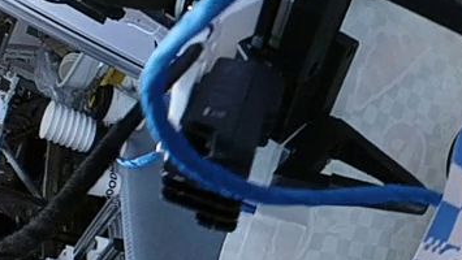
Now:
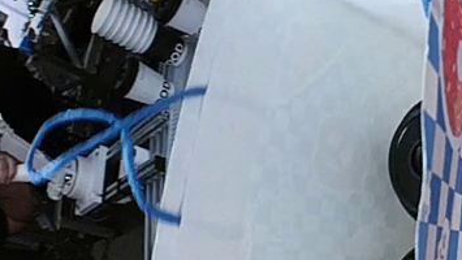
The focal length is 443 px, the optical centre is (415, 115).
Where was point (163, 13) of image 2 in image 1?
[98, 111]
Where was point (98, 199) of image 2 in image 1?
out of view
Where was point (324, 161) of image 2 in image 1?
hidden
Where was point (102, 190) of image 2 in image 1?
out of view
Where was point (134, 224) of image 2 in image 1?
out of view
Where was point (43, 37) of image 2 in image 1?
out of view
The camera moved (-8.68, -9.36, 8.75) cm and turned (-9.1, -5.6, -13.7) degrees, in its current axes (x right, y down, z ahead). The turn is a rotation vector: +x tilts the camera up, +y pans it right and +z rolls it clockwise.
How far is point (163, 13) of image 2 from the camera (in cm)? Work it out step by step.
Match in image 1: (98, 111)
Lens distortion: too large to triangulate
Depth by eye: about 75.6 cm
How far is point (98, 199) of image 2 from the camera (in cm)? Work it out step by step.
Match in image 1: out of view, so can't triangulate
Depth by eye: about 83.3 cm
